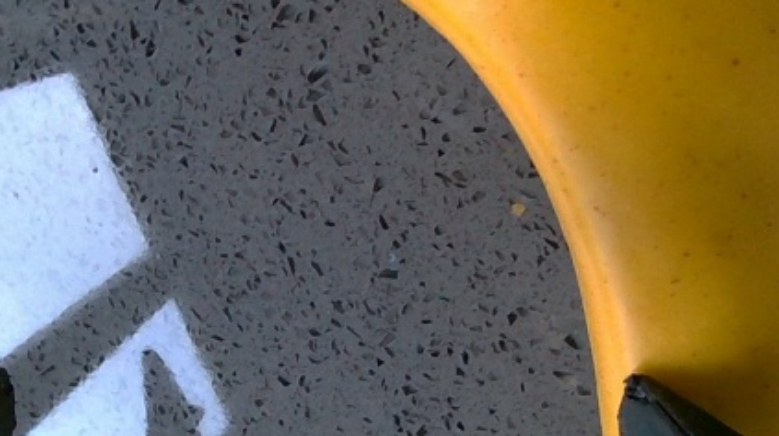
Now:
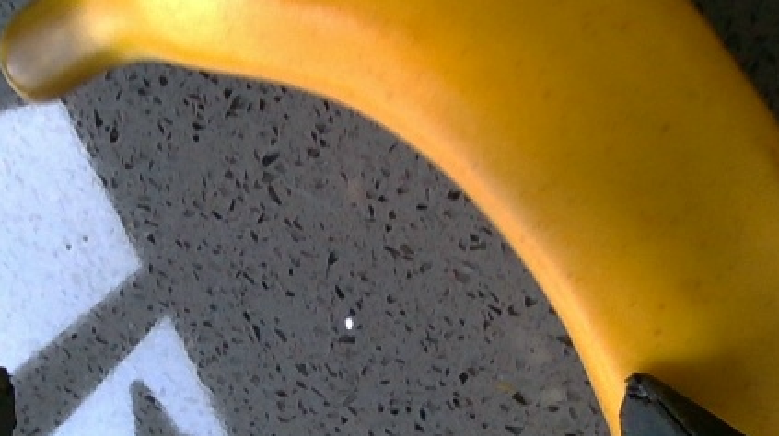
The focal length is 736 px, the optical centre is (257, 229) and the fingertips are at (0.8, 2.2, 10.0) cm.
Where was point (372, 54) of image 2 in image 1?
out of view
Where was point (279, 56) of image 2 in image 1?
out of view
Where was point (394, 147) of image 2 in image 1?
[453, 63]
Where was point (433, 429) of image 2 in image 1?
[475, 374]
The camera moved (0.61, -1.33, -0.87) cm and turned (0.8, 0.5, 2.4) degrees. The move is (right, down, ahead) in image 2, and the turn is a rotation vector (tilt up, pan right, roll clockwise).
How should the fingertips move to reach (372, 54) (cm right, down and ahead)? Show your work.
Match in image 1: out of view, so can't triangulate
Estimated depth ≈ 9.5 cm
Right of the camera = (x - centre x) · depth / focal length = (372 - 257) · 9.5 / 736 = 1.5 cm
Down from the camera = (y - centre y) · depth / focal length = (54 - 229) · 9.5 / 736 = -2.3 cm
From the fingertips = (right, down, depth) - fingertips = (1.5, -2.3, 9.5) - (0.8, 2.2, 10.0) = (0.7, -4.5, -0.5) cm
Would the fingertips close on that exact spot? no
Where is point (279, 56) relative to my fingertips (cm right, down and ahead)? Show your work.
Match in image 1: out of view, so can't triangulate
Estimated depth ≈ 10.1 cm
Right of the camera = (x - centre x) · depth / focal length = (279 - 257) · 10.1 / 736 = 0.3 cm
Down from the camera = (y - centre y) · depth / focal length = (56 - 229) · 10.1 / 736 = -2.4 cm
From the fingertips = (right, down, depth) - fingertips = (0.3, -2.4, 10.1) - (0.8, 2.2, 10.0) = (-0.5, -4.6, 0.1) cm
Would the fingertips close on that exact spot? no
